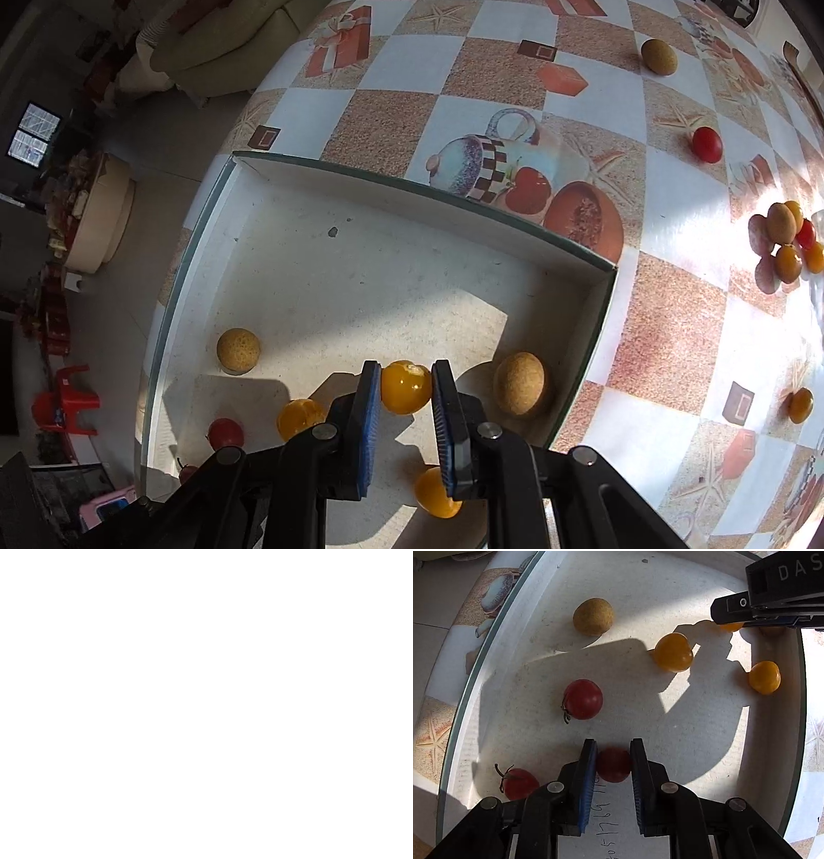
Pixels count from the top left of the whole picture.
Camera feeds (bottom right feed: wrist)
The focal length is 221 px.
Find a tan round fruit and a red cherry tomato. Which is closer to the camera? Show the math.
Tan round fruit: at (594, 616), depth: about 13.0 cm
Red cherry tomato: at (613, 764), depth: about 11.0 cm
Compare the depths: 11.0 < 13.0
Closer to the camera: red cherry tomato
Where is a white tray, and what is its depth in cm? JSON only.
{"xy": [648, 563], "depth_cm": 17.2}
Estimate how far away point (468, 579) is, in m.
0.88
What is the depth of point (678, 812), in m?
0.06
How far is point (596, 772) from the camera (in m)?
0.12
